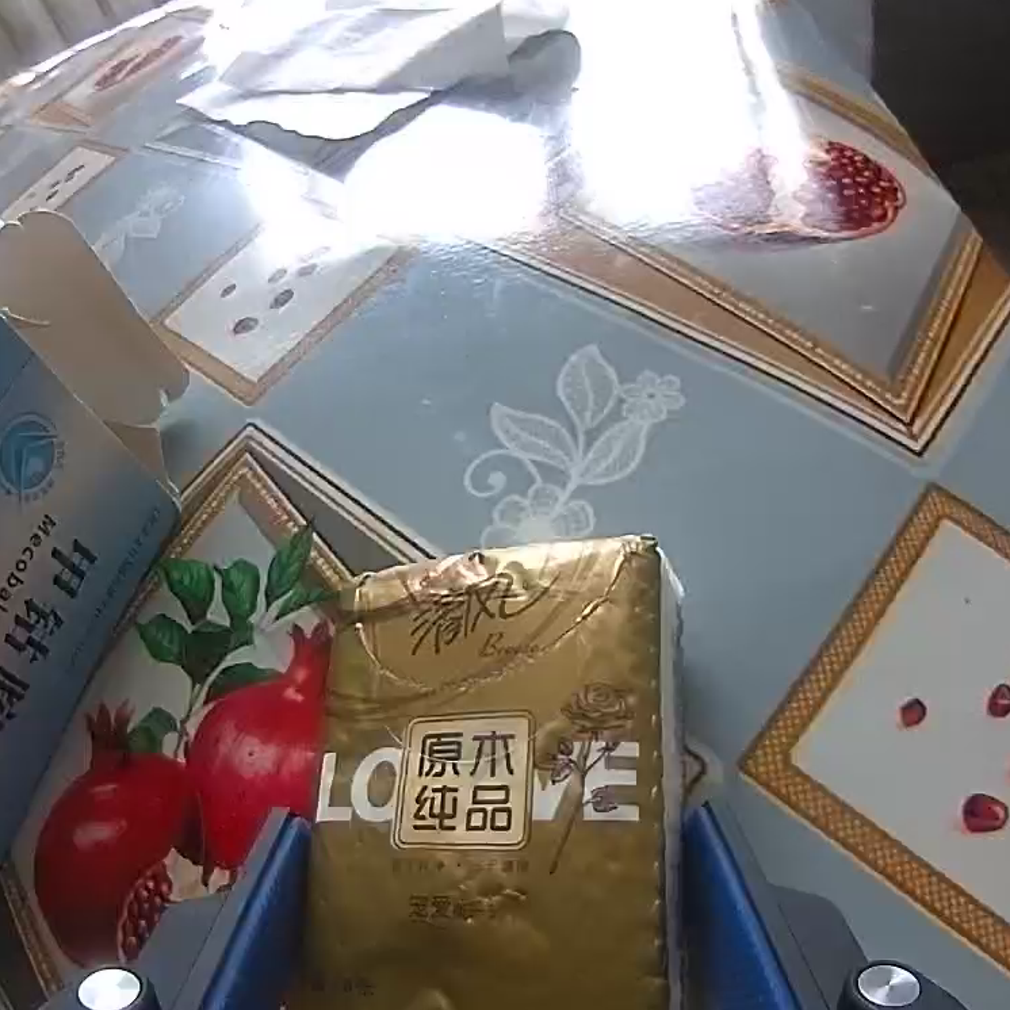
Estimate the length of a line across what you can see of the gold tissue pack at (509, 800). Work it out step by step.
Physical size ≈ 4.9 cm
Edge pixels: (318, 800), (680, 800)
Size in the image = 680 − 318 = 362 px
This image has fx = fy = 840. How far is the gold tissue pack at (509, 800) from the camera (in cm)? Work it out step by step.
Depth = focal length × physical size ÷ size in the image = 840 × 4.9 ÷ 362 = 11.4 cm
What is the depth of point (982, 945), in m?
0.107
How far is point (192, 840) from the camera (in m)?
0.146
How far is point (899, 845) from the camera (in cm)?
11.8
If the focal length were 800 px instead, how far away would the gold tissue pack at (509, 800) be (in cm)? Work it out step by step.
Depth = focal length × physical size ÷ size in the image = 800 × 4.9 ÷ 362 = 10.8 cm
